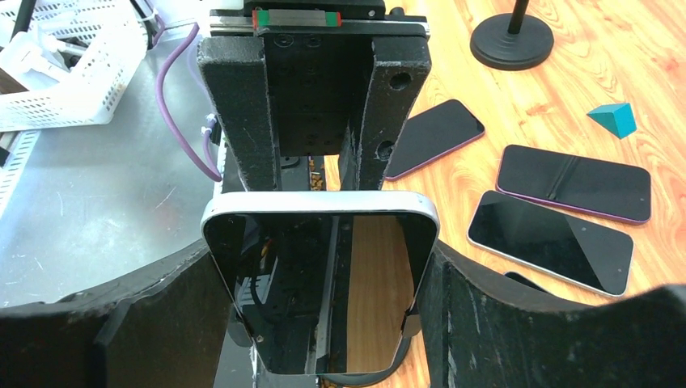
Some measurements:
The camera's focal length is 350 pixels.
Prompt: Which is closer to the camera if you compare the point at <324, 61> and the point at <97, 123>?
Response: The point at <324, 61> is the nearer one.

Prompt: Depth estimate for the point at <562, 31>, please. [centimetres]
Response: About 50.8 cm from the camera.

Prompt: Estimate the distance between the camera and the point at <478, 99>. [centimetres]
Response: Around 47.0 cm.

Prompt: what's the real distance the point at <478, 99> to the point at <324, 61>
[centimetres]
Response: 40.1 cm or so.

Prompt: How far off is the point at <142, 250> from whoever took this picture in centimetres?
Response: About 43.3 cm.

